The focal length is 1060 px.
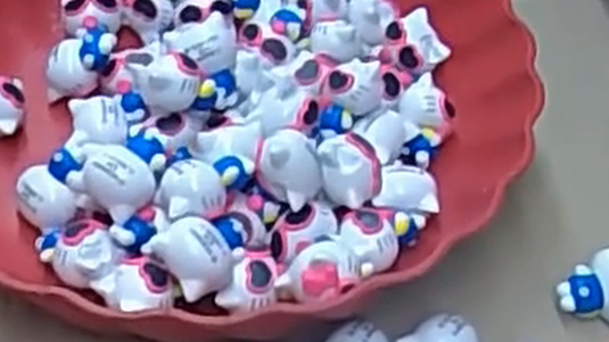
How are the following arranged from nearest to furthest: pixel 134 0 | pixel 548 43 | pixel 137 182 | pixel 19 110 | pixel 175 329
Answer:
pixel 175 329, pixel 137 182, pixel 19 110, pixel 134 0, pixel 548 43

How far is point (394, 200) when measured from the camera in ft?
1.26

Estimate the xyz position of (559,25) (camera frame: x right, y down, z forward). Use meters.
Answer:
(0.126, -0.072, 0.527)

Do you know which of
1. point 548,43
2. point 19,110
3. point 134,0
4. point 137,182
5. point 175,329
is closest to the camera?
point 175,329

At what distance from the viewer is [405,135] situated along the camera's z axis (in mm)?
414

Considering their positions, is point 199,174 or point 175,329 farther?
point 199,174

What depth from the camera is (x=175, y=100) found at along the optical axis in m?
0.39

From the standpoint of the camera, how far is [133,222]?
36.2cm

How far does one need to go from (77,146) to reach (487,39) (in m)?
0.17

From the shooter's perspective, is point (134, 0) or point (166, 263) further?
point (134, 0)

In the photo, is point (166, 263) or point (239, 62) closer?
point (166, 263)

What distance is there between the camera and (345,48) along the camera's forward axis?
0.44 m

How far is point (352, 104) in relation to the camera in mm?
408

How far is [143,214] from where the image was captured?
365 millimetres

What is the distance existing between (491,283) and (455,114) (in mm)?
82

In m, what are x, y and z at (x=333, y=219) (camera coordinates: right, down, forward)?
(0.010, 0.017, 0.372)

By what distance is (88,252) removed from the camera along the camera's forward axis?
0.35 meters

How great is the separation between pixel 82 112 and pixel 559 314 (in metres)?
0.19

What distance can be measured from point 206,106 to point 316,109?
42 mm

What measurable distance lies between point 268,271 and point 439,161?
0.10 m

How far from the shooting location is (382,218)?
373 millimetres

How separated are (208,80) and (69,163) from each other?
0.06 metres

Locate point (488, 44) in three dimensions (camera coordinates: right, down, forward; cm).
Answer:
(7.5, -5.2, 43.3)
